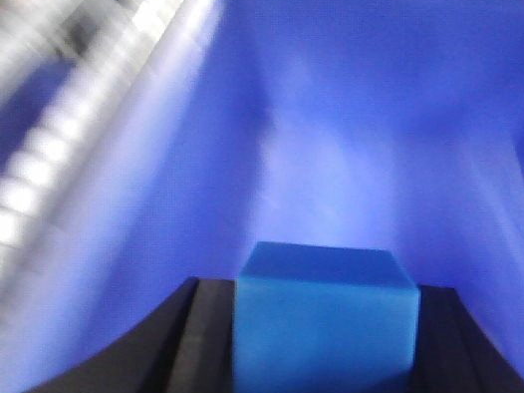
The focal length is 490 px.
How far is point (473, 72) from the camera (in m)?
0.493
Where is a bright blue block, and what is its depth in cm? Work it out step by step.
Pixel: (326, 316)
Edge pixels: (233, 343), (412, 356)
Apparent span = √((412 − 233)² + (356 − 343)²) = 179 px
Physical span ≈ 3.4 cm
Distance from the camera = focal length × physical span / apparent span = 490 × 3.4 / 179 = 9.3 cm
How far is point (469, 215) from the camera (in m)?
0.482
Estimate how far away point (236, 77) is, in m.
0.473
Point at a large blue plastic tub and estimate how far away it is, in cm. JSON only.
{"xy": [450, 132], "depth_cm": 54.7}
